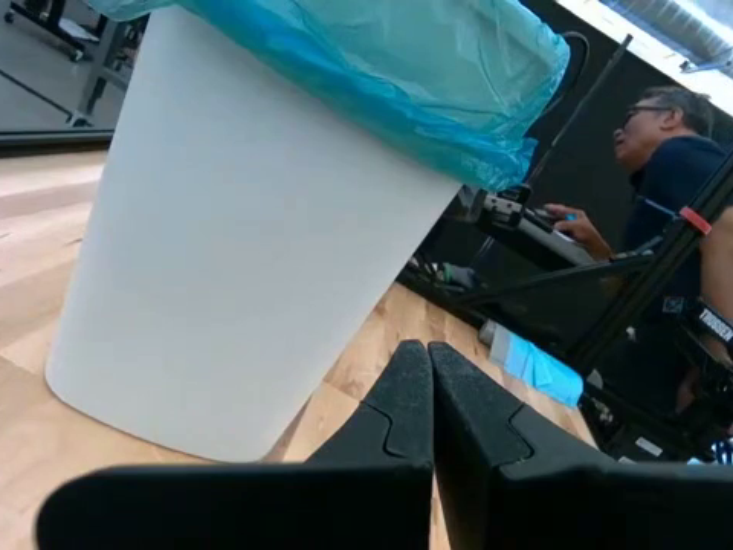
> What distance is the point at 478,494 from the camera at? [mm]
Maybe 66 mm.
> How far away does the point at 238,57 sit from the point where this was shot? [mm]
217 mm from the camera.
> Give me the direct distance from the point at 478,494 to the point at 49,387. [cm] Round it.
It's about 29 cm.
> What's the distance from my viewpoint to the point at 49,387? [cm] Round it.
Roughly 28 cm.
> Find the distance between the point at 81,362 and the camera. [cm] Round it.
Estimated at 28 cm.
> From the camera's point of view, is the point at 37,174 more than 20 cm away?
Yes.
